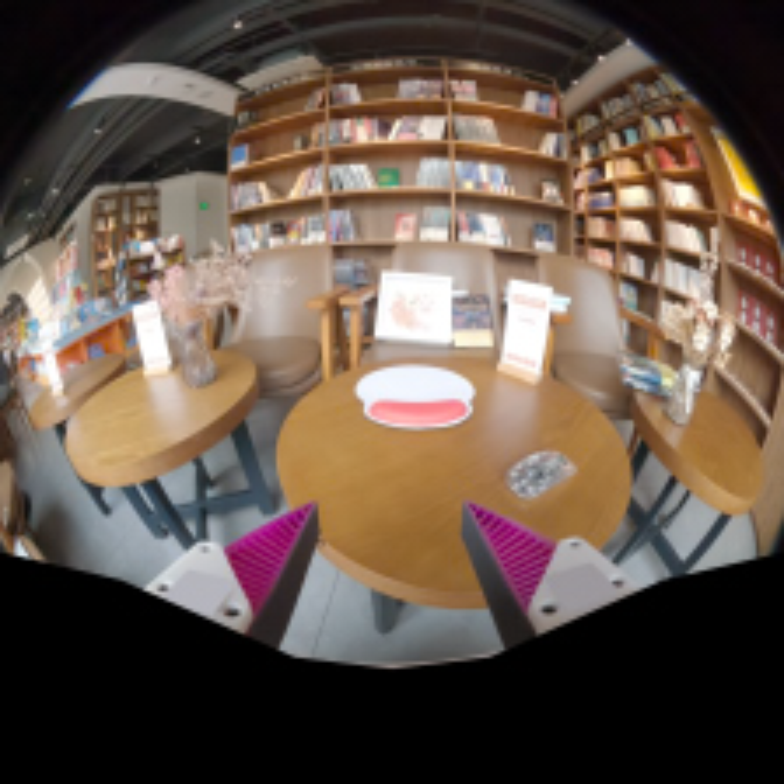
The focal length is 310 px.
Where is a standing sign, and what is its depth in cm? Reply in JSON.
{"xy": [414, 309], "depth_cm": 120.6}
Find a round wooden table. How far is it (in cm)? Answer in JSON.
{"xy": [351, 474], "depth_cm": 40.4}
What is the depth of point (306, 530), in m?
0.126
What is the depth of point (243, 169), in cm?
172.7
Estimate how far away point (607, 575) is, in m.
0.067
